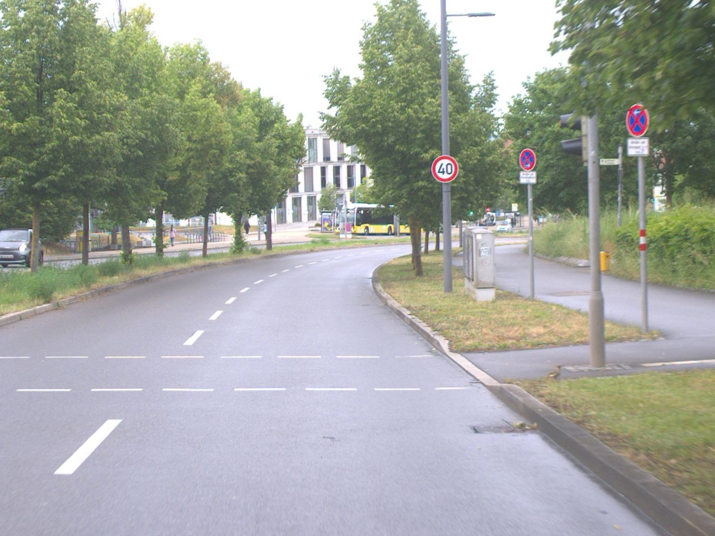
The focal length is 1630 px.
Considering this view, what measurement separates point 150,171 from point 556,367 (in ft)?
96.7

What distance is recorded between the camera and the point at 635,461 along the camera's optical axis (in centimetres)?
1040

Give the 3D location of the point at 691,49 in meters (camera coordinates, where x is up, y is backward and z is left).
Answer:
(1.11, -8.41, -1.71)

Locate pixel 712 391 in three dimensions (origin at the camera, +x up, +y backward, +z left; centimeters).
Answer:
(-109, -1468, -317)

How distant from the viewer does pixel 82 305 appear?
3225cm

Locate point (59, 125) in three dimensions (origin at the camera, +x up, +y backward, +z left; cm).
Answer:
(327, -3753, 688)

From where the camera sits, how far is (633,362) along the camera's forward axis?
58.5 ft

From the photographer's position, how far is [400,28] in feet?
147

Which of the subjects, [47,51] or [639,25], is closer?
[639,25]

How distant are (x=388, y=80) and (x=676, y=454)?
117 ft

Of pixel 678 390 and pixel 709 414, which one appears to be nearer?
pixel 709 414

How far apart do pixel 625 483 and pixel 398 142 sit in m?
34.7

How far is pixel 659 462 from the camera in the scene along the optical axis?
34.1 ft

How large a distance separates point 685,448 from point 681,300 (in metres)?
18.9

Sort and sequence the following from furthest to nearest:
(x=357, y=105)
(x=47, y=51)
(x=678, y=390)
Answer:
(x=357, y=105), (x=47, y=51), (x=678, y=390)

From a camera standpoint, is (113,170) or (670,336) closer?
(670,336)

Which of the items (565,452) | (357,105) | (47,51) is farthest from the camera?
(357,105)

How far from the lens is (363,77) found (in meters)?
46.6

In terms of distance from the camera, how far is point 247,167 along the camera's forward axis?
69992mm

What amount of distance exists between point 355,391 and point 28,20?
23.5m

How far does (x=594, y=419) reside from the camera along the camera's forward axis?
1249 cm

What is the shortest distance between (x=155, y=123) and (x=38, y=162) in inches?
351

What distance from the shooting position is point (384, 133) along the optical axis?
44.2m
